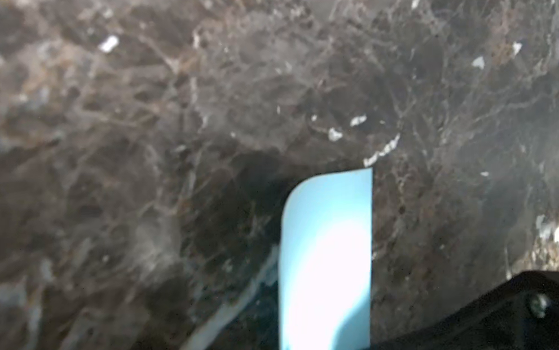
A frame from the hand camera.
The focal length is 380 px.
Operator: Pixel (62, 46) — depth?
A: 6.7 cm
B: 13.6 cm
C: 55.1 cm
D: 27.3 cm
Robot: A
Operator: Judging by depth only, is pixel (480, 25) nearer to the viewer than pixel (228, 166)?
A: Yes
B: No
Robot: B
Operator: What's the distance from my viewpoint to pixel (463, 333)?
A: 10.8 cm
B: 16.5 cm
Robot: A
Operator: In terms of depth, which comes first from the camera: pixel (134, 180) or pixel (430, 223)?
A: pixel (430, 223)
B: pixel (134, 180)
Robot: B
